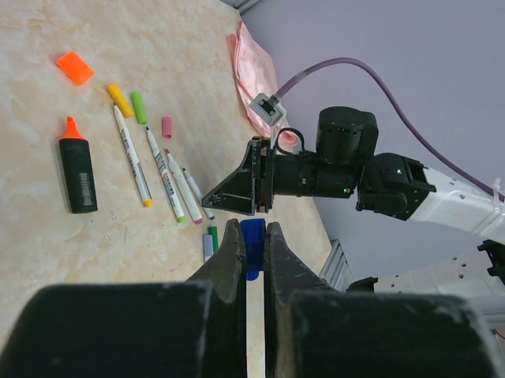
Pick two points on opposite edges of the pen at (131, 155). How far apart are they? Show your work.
Actual span ≈ 13.0 cm
Edges: (115, 105), (149, 206)
Span in pixels = sqrt((149 - 115)^2 + (206 - 105)^2) = 107 px
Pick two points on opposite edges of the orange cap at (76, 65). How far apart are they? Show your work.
Actual span ≈ 2.4 cm
Edges: (67, 75), (82, 60)
Span in pixels = sqrt((82 - 67)^2 + (75 - 60)^2) = 21 px
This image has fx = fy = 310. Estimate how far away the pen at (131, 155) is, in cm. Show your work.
Depth = focal length * actual span / span in pixels = 310 * 13.0 / 107 = 37.7 cm
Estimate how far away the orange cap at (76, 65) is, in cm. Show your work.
Depth = focal length * actual span / span in pixels = 310 * 2.4 / 21 = 35.4 cm
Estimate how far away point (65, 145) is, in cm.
29.5
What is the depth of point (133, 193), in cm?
36.1
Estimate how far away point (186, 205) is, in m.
0.429
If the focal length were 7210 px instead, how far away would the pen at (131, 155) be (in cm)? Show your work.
Depth = focal length * actual span / span in pixels = 7210 * 13.0 / 107 = 876.0 cm
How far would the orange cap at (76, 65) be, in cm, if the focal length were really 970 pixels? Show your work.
Depth = focal length * actual span / span in pixels = 970 * 2.4 / 21 = 110.9 cm
